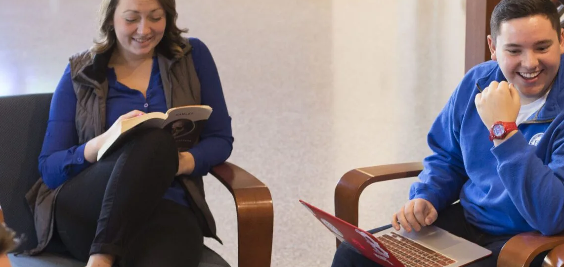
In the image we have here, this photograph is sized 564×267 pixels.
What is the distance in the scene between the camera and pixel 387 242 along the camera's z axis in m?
2.93

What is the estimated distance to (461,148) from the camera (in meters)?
2.98

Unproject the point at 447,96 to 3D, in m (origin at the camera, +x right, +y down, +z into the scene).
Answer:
(0.86, -0.19, 5.96)

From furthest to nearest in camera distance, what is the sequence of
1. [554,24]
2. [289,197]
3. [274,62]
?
[274,62]
[289,197]
[554,24]

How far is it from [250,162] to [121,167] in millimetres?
2147

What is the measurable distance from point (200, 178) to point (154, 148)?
1.02 feet

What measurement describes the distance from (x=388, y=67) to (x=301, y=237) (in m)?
2.55

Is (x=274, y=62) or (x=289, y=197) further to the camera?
(x=274, y=62)

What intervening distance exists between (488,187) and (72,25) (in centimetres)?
526

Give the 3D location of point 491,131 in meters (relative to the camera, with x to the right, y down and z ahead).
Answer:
(0.49, 0.00, 2.66)

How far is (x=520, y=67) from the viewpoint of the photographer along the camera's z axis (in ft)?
9.12

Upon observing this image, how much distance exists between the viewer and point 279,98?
6.03 meters

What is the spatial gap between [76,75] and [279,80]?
3.30 metres

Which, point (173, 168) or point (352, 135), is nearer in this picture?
point (173, 168)

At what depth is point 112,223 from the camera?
2.84m

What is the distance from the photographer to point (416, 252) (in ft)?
9.34

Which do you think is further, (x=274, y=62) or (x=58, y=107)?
(x=274, y=62)

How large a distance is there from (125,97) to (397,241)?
84 cm

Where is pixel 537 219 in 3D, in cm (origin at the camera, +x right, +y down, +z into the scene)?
(59, 20, 263)

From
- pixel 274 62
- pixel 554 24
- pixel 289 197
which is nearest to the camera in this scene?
pixel 554 24

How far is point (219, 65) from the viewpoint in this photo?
678 cm

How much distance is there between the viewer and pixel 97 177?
9.70 ft

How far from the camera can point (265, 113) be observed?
5756 mm
